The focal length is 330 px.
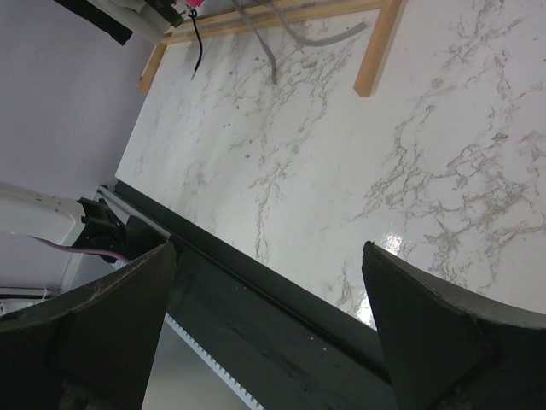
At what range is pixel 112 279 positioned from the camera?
0.330 feet

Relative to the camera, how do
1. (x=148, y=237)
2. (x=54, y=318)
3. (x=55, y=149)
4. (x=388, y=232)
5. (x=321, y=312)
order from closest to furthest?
(x=54, y=318) → (x=388, y=232) → (x=321, y=312) → (x=148, y=237) → (x=55, y=149)

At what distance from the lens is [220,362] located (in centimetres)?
46.6

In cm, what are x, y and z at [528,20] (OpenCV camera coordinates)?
(26.0, -18.7, 33.5)

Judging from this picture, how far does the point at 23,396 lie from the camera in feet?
0.204

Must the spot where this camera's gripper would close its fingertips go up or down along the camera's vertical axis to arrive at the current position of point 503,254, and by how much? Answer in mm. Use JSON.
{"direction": "down", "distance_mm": 24}

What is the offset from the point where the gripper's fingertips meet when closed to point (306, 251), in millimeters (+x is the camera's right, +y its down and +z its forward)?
(47, 38, 282)

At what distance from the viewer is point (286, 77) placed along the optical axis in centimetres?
53.0

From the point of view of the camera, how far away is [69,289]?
0.812 meters

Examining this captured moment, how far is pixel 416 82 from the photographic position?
1.291 feet

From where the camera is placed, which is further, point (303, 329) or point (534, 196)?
point (303, 329)

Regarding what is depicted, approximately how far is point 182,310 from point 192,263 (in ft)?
0.249

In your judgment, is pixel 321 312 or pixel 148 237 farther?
pixel 148 237

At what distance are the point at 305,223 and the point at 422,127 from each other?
181 millimetres

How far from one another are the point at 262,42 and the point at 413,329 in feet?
1.926

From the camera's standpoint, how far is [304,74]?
1.664ft

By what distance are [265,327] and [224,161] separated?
28.3 cm

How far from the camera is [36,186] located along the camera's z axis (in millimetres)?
752

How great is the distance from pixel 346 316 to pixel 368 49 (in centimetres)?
33.0

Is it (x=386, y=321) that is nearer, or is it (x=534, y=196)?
(x=386, y=321)

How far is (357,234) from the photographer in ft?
1.293

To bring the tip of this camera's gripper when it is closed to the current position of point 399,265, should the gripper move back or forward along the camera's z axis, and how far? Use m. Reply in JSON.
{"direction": "back", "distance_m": 0.037}

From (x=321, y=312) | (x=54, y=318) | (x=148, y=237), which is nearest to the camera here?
(x=54, y=318)

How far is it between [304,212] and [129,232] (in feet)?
1.068

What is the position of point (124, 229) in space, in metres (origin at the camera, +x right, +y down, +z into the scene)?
(-0.255, 0.041, 0.575)

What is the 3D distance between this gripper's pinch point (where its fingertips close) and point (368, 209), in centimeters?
27.0

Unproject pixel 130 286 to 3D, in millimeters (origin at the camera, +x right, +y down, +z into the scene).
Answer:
(-44, 25, 103)
